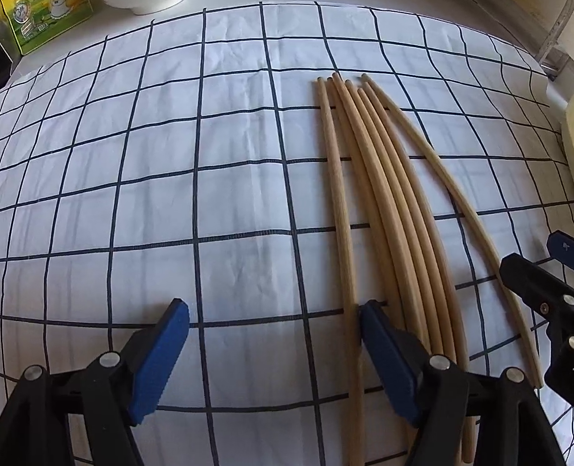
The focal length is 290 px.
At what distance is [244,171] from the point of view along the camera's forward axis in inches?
5.58

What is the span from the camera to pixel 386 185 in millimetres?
138

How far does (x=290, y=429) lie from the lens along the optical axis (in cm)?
10.1

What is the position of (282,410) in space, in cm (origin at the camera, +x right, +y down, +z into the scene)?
(-0.1, 7.5, 10.5)

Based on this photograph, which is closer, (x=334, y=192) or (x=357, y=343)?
(x=357, y=343)

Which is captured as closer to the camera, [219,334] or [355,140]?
[219,334]

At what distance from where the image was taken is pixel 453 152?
0.513ft

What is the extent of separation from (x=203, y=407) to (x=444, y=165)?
0.178m

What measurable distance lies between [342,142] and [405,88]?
0.080 metres

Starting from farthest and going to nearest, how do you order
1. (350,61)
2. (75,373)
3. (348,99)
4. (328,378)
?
(350,61) → (348,99) → (328,378) → (75,373)

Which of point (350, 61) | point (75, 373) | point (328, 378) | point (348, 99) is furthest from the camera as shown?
point (350, 61)

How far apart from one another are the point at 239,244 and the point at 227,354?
1.95 inches

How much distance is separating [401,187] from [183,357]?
0.134 meters

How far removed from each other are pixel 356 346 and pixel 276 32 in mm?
217

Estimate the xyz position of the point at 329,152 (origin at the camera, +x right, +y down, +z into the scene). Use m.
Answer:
(0.023, -0.043, 0.148)

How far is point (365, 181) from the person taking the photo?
0.141 meters

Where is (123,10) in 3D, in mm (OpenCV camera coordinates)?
(-192, -268, 223)

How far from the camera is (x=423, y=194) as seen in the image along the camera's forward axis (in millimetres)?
139

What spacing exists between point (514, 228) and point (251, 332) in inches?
6.62

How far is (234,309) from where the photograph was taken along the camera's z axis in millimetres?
119

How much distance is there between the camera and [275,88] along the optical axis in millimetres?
165

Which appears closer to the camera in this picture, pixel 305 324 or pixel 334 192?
pixel 305 324

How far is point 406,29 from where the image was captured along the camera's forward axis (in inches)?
7.30
